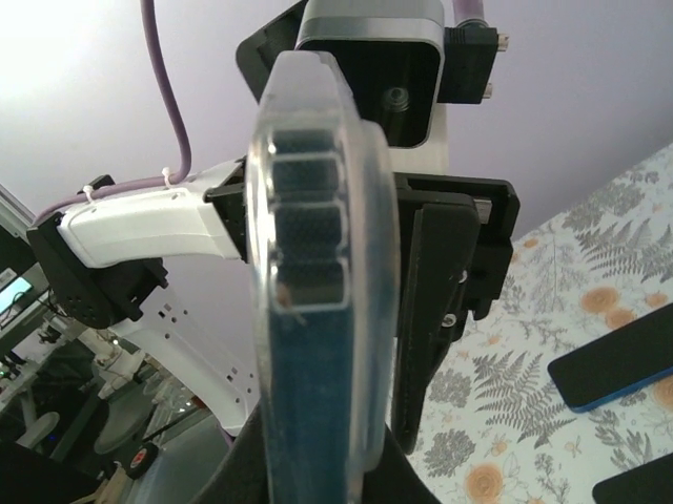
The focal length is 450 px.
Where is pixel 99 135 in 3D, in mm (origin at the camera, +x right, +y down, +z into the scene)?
(-378, -185, 697)

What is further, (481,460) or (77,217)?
(481,460)

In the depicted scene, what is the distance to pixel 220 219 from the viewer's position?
297 millimetres

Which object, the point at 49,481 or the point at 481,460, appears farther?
the point at 49,481

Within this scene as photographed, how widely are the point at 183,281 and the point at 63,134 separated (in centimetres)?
31.2

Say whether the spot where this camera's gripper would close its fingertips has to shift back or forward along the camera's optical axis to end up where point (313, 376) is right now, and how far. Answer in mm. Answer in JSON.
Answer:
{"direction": "back", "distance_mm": 42}

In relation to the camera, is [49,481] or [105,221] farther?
[49,481]

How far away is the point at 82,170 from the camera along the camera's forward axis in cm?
72.1

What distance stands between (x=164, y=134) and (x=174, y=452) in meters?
0.641

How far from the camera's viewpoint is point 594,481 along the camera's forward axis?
0.398 meters

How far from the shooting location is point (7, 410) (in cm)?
308.6

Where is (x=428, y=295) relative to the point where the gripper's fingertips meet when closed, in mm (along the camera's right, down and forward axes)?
(31, -22, 43)

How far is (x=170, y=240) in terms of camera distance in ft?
1.110

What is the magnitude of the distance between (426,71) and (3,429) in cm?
394.5

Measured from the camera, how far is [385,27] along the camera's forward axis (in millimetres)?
125

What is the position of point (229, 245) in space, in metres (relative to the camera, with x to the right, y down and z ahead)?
(-0.074, -0.005, 0.310)

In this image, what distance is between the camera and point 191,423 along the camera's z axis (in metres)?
0.961

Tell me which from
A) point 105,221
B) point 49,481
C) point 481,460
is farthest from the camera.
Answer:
point 49,481

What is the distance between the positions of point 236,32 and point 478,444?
2.040ft

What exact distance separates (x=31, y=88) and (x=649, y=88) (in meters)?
0.934

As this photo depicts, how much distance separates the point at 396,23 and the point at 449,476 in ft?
1.592

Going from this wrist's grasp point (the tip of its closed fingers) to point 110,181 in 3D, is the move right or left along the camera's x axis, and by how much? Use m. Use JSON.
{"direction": "left", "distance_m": 0.209}

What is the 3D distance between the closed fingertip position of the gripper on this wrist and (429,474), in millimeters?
476

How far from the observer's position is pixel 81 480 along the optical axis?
1.329 m

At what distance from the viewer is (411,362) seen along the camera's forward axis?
0.424 feet

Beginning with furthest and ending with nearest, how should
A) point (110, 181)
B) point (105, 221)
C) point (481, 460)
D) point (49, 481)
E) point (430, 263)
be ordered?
point (49, 481) > point (481, 460) > point (110, 181) > point (105, 221) > point (430, 263)

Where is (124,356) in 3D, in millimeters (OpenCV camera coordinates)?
(-683, 337, 1410)
